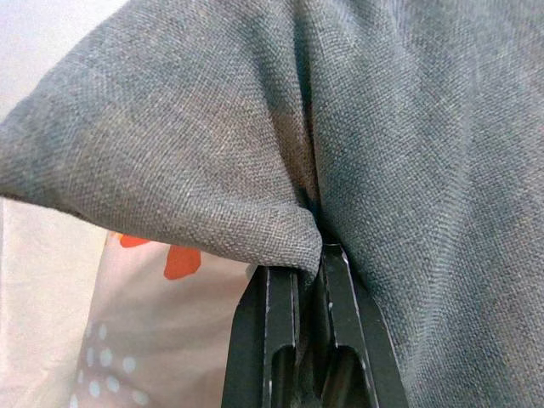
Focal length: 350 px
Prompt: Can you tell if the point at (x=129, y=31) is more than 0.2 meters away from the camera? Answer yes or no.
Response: no

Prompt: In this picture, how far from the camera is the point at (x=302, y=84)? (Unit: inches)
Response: 3.3

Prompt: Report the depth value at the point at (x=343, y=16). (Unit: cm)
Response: 8.4

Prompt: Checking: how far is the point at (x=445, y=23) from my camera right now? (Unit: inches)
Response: 3.3

